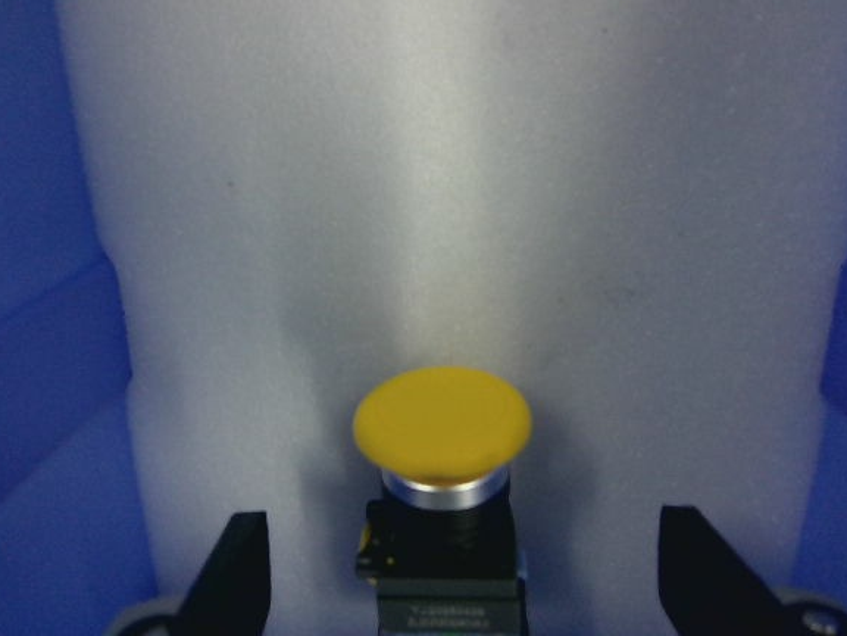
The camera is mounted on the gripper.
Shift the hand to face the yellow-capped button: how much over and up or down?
left 0.2 inches / up 1.1 inches
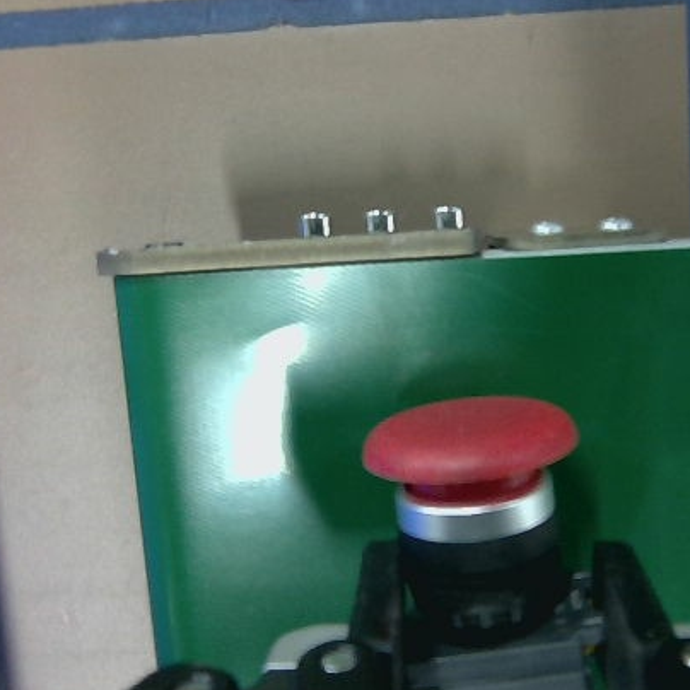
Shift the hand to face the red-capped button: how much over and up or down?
left 0.5 inches / up 1.2 inches
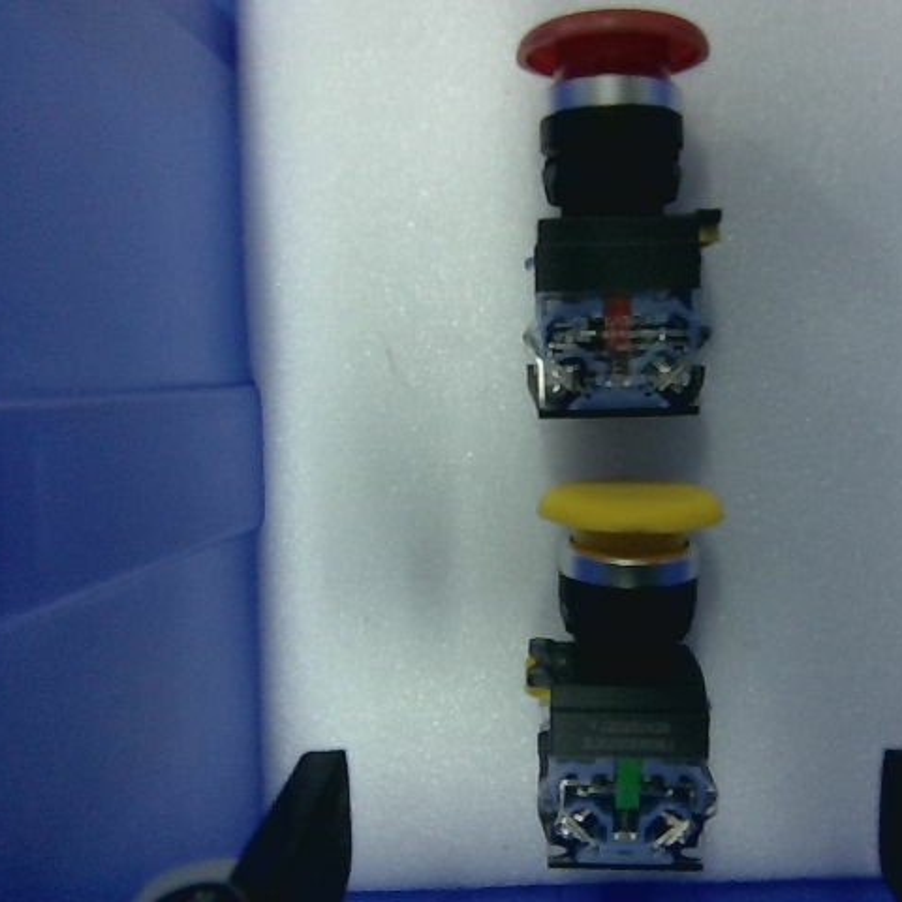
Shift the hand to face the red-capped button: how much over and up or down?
left 0.2 inches / up 5.2 inches
